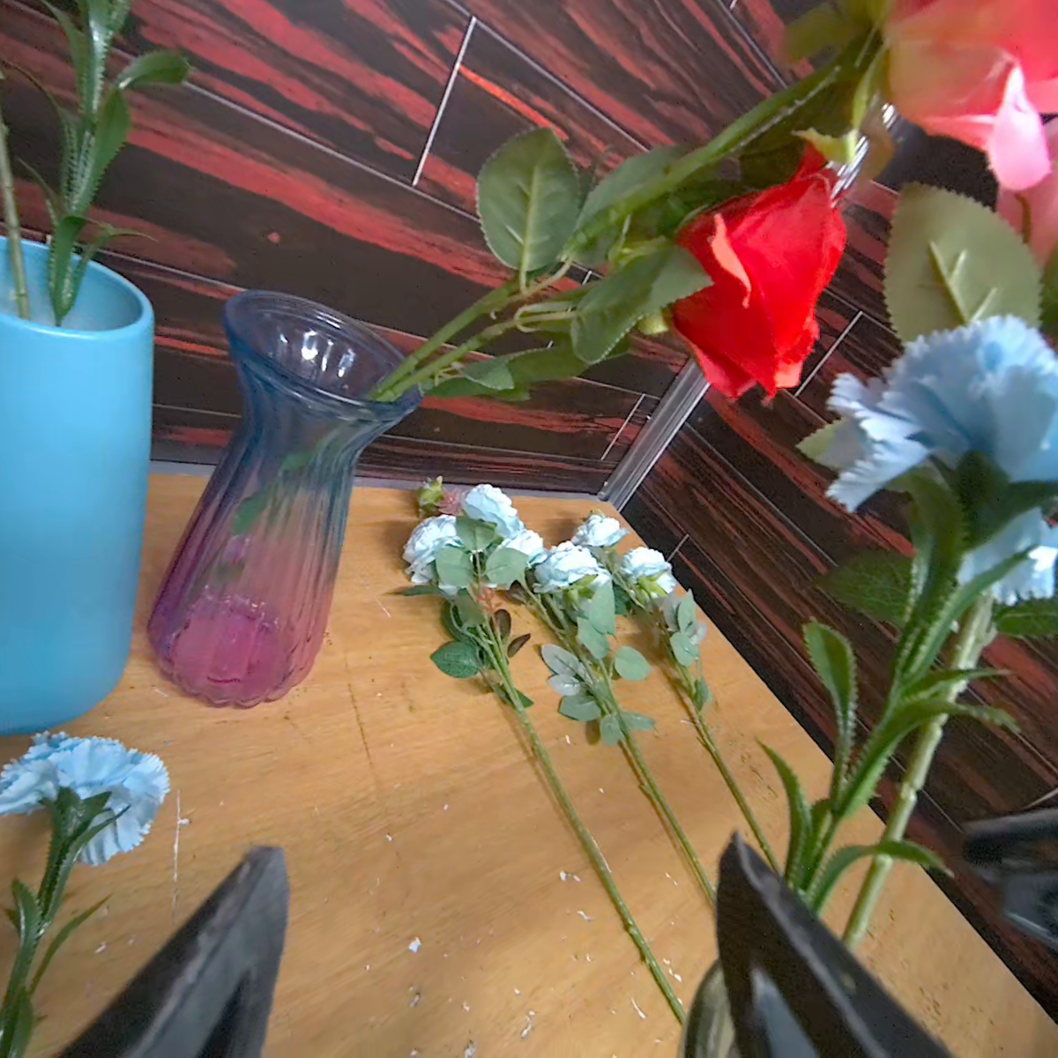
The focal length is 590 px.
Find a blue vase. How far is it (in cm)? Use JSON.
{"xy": [23, 394], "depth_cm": 21.3}
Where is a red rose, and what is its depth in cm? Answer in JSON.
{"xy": [770, 244], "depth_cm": 18.0}
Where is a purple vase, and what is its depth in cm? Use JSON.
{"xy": [247, 589], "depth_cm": 32.4}
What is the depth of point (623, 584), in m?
0.67
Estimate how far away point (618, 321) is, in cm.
20.2
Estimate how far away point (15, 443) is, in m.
0.22
